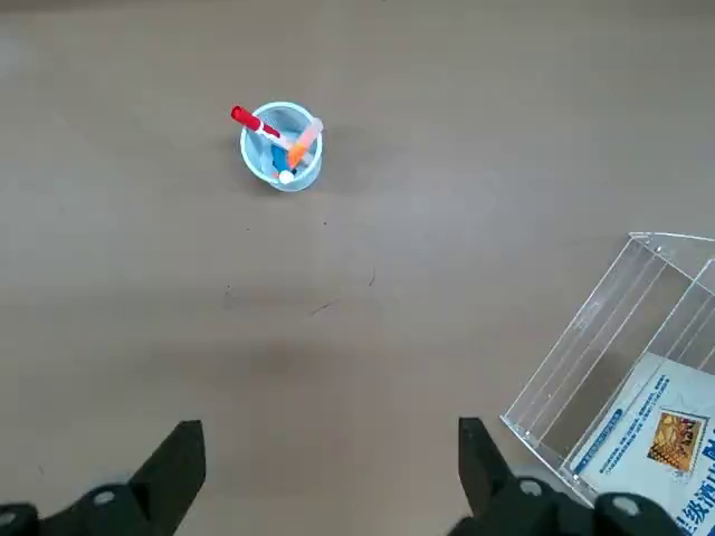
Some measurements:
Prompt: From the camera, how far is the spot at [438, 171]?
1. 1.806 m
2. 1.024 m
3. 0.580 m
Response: 3. 0.580 m

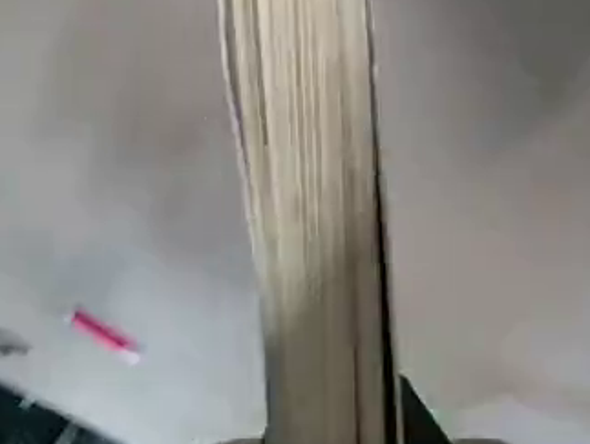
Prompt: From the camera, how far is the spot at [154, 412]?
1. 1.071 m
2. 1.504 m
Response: 2. 1.504 m

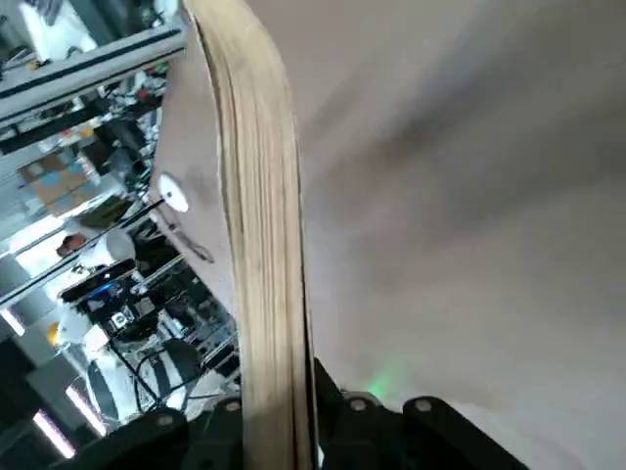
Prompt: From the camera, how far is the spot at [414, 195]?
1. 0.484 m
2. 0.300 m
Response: 1. 0.484 m

